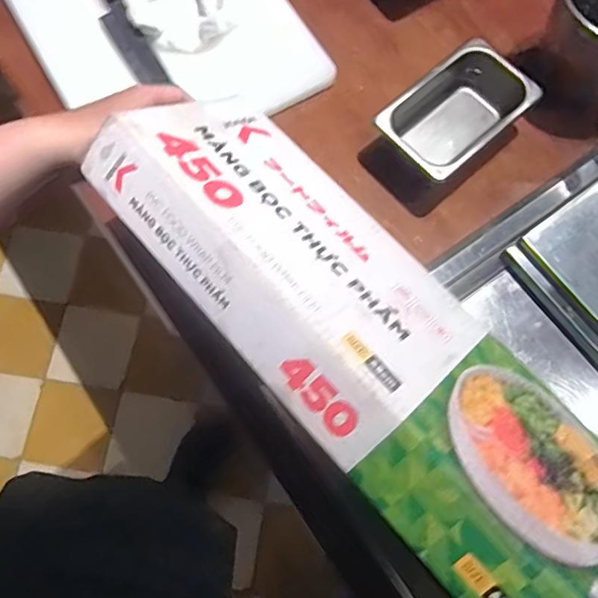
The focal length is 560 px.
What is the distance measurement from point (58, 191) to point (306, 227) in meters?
1.260

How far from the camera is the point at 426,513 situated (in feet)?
1.106

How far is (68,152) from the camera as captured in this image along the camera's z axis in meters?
0.415

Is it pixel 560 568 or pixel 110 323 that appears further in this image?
pixel 110 323

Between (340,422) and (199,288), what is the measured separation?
0.133m

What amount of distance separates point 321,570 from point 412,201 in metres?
0.907

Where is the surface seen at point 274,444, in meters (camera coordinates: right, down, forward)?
(-0.057, 0.343, 1.311)

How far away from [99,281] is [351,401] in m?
1.287

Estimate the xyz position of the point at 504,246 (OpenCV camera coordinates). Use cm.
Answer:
(23.2, -5.9, 63.2)

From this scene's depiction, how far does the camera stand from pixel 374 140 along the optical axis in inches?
26.35

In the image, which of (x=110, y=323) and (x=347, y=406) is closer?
(x=347, y=406)

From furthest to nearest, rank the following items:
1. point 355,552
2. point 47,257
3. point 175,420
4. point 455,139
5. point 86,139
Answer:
point 47,257
point 175,420
point 355,552
point 455,139
point 86,139

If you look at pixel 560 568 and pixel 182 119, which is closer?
pixel 560 568

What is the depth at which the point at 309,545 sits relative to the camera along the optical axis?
1.237 meters

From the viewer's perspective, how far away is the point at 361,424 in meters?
0.349

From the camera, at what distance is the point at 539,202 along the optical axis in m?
0.643

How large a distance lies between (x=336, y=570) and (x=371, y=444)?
39.01 inches

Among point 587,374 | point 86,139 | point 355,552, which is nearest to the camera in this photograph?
point 86,139

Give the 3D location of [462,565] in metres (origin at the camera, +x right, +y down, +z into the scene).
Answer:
(0.097, 0.158, 0.331)

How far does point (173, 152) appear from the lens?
16.25 inches

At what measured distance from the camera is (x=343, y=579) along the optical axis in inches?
46.96

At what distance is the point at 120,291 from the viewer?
1.489 meters

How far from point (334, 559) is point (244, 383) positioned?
452 millimetres
